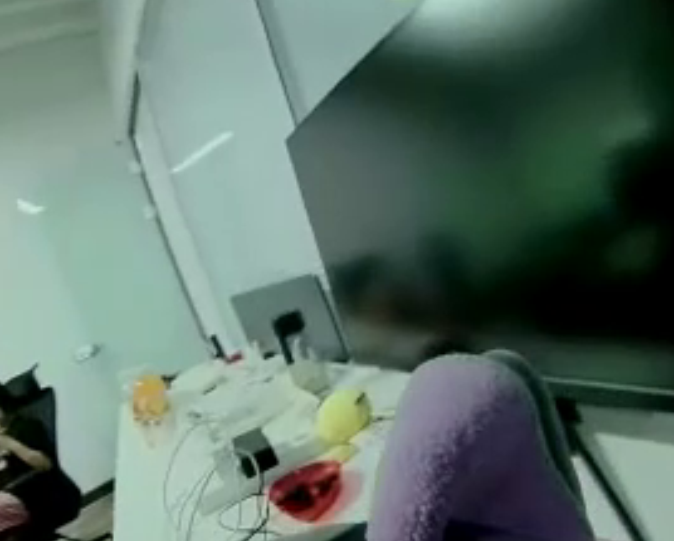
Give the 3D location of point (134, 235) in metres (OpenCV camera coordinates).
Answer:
(-1.415, -0.275, 2.642)

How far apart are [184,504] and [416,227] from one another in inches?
20.87

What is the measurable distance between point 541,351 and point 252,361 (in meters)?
1.285

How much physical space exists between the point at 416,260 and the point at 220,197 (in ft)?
3.736

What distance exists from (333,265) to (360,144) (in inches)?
7.73

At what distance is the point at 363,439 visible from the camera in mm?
518

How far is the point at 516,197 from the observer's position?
27.9cm

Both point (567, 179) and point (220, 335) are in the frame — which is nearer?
point (567, 179)

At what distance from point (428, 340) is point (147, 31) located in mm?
2047

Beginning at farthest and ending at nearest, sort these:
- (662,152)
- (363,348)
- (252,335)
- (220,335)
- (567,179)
(220,335) → (252,335) → (363,348) → (567,179) → (662,152)

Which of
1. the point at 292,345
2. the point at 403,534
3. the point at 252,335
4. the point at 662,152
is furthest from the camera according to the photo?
the point at 252,335

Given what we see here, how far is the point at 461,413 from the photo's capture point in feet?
0.283

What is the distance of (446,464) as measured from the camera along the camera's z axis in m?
0.082

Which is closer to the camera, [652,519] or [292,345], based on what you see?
[652,519]

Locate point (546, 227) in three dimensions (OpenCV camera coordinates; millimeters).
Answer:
(155, -37, 261)

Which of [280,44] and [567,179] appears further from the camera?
[280,44]

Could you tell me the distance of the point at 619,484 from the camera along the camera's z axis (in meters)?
0.251

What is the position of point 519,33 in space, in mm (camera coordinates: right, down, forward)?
(122, -177, 242)

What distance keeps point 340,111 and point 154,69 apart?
1.701 meters

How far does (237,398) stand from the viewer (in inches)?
31.53

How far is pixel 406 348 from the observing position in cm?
46.5

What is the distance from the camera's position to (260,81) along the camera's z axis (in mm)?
912

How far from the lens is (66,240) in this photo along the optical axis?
8.101 ft
